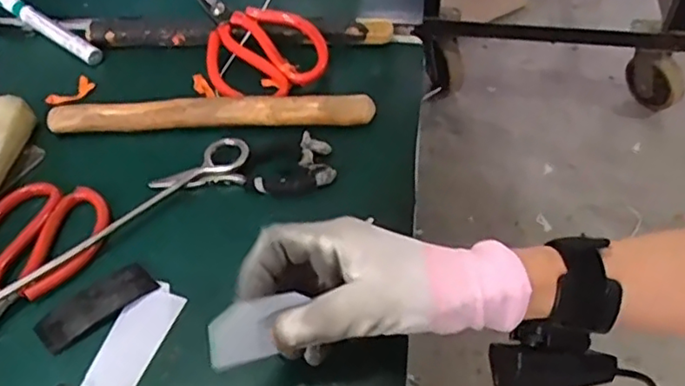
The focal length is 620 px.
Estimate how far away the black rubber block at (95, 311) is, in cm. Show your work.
Edge pixels: (40, 340), (146, 270)
Real size ≈ 7.9 cm
Size in pixels = √((146 − 40)² + (340 − 270)²) = 127 px
Distance = focal length × real size ÷ size in pixels = 620 × 7.9 ÷ 127 = 38.6 cm
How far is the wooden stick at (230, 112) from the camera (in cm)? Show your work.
Edge pixels: (45, 118), (375, 110)
Real size ≈ 25.1 cm
Size in pixels = √((375 − 45)² + (118 − 110)²) = 330 px
Distance = focal length × real size ÷ size in pixels = 620 × 25.1 ÷ 330 = 47.2 cm
